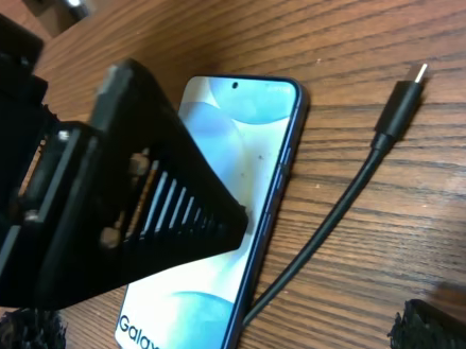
How much higher or lower than the tool line is the phone at [242, 110], as seen by the wrist camera in inches?
up by 1.5

Relative to the gripper, how far over to the left or right is the phone at [242, 110] in inches?
right by 0.1

the depth at the phone at [242, 110] in inches?
6.4

